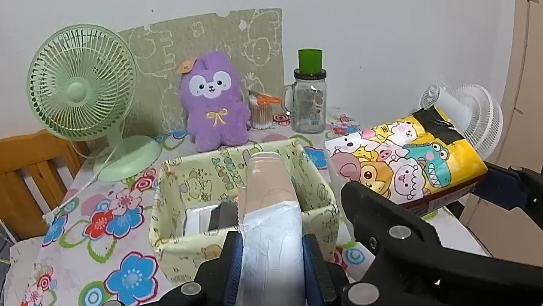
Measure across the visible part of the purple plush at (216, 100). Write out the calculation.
Real size ≈ 12.4 cm
Opposite edges: (185, 108), (240, 95)
Size in pixels = √((240 - 185)² + (108 - 95)²) = 57 px
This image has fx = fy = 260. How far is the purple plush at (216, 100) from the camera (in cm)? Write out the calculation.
Distance = focal length × real size / size in pixels = 260 × 12.4 / 57 = 56.6 cm
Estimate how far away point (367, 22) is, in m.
0.610
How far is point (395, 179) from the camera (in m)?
0.108
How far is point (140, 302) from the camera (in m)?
0.273
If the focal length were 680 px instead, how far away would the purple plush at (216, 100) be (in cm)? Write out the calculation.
Distance = focal length × real size / size in pixels = 680 × 12.4 / 57 = 147.9 cm
